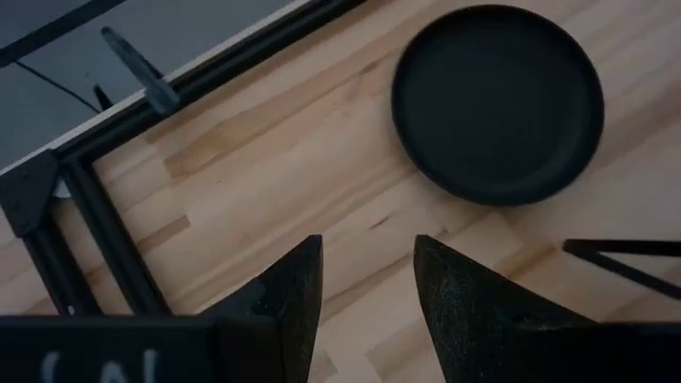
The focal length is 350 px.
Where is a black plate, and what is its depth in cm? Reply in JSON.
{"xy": [497, 94], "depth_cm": 33.8}
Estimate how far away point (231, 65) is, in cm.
33.7
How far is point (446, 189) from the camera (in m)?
0.31
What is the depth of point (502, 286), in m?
0.07
